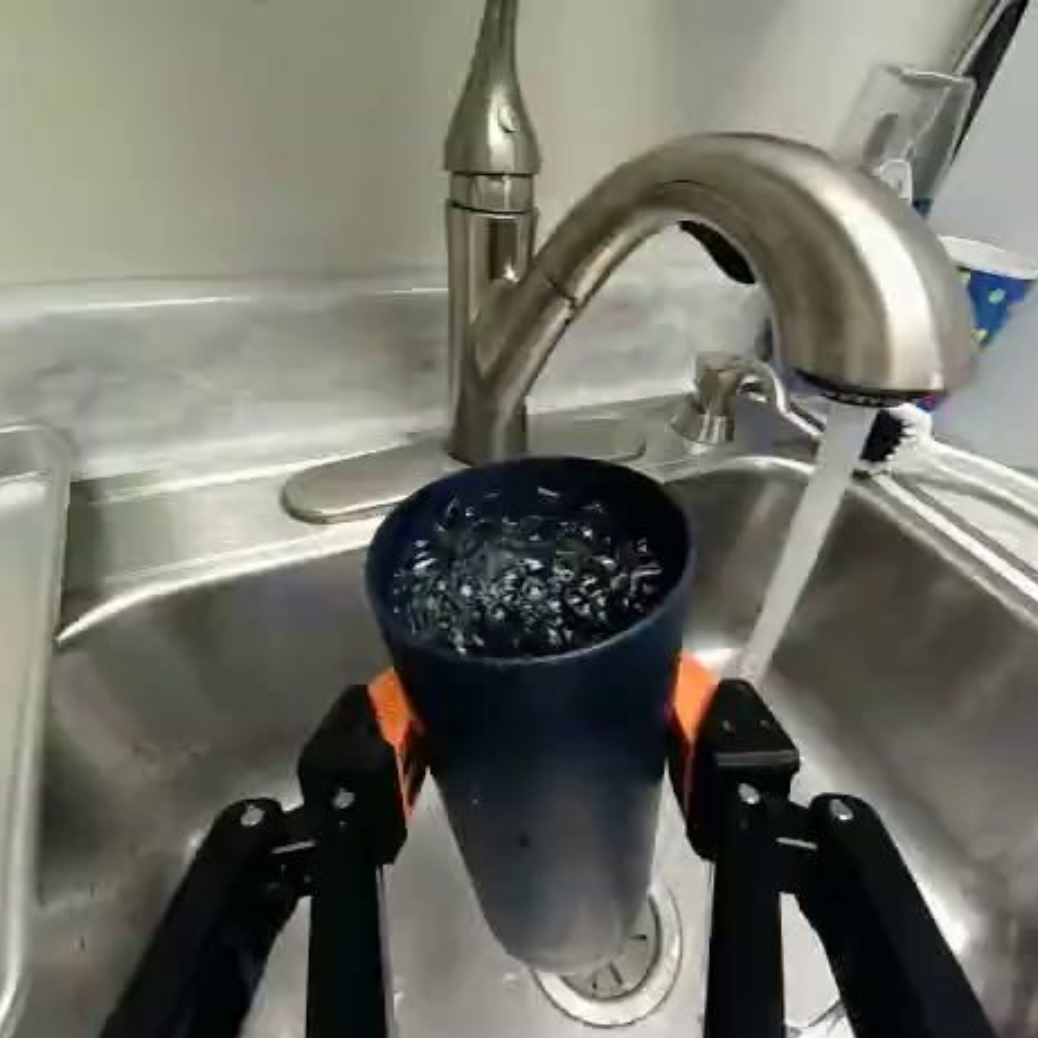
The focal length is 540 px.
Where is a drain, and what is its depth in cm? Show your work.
Position in the image: (606, 996)
Edge pixels: (565, 1013), (679, 929)
Apparent size = sqrt((679 - 565)^2 + (1013 - 929)^2) = 142 px
Actual size: about 9.5 cm
Distance from the camera = focal length * actual size / apparent size = 540 * 9.5 / 142 = 36.1 cm
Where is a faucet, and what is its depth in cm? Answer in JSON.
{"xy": [858, 275], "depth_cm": 14.0}
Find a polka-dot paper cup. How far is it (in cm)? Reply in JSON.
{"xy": [998, 275], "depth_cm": 36.7}
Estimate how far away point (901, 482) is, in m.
0.420
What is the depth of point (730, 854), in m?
0.110
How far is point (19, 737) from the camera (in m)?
0.203
